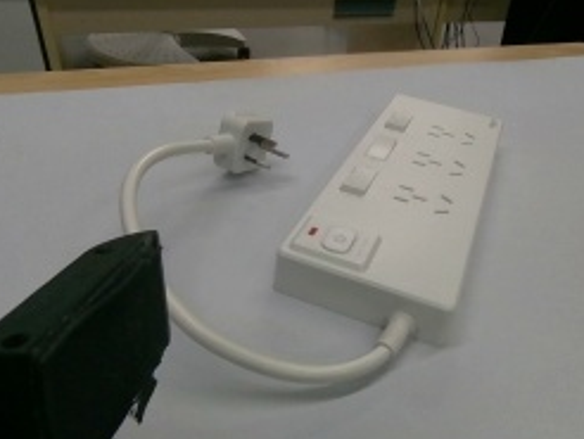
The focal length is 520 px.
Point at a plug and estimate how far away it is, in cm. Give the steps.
Location: (248, 129)
Endpoints: (250, 115), (250, 169)
Size in pixels = 169 - 115 = 54 px
Real size: about 3.4 cm
Distance = focal length * real size / size in pixels = 520 * 3.4 / 54 = 32.7 cm
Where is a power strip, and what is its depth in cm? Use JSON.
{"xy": [373, 252], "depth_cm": 24.8}
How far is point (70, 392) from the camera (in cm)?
6.4
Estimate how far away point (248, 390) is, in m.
0.210
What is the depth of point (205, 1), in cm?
139.1
